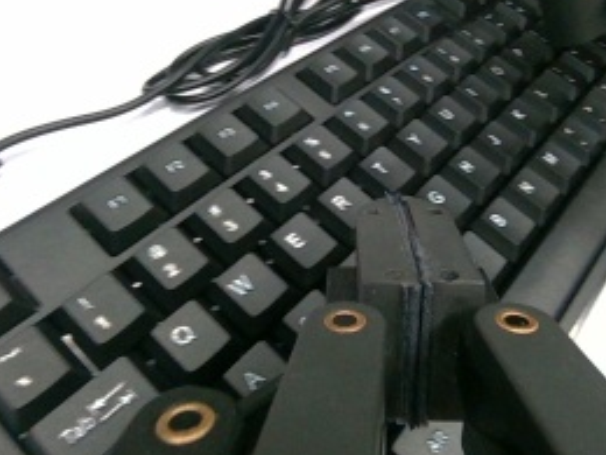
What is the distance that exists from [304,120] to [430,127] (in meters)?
0.04

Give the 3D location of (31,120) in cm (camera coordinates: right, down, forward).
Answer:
(-9.1, -3.7, 17.9)

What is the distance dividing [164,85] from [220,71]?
0.02 metres

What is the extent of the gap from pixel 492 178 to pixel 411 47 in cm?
6.7

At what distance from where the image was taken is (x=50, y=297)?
0.417 ft

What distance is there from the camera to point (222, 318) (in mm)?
132

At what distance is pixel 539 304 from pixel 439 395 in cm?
7.8

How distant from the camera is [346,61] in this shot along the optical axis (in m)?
0.19

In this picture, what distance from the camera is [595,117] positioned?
18.5 cm

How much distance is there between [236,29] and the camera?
200mm

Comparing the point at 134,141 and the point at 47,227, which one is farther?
the point at 134,141

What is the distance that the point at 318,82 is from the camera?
0.578 feet

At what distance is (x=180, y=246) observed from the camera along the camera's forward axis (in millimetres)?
135

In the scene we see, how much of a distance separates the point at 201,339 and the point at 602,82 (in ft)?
0.62

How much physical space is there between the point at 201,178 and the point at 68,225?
0.04 meters

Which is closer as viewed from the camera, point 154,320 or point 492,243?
point 154,320

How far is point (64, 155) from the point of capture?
17.2 cm

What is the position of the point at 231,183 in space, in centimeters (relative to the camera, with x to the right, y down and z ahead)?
(-2.0, -1.3, 15.1)

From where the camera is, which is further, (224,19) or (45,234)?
(224,19)

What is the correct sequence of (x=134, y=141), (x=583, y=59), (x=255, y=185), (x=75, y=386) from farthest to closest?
(x=583, y=59)
(x=134, y=141)
(x=255, y=185)
(x=75, y=386)

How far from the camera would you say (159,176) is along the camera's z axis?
0.474ft

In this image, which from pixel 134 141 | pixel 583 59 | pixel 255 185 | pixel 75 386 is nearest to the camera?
pixel 75 386

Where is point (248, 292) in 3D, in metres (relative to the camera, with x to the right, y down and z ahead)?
(-0.013, 0.016, 0.130)
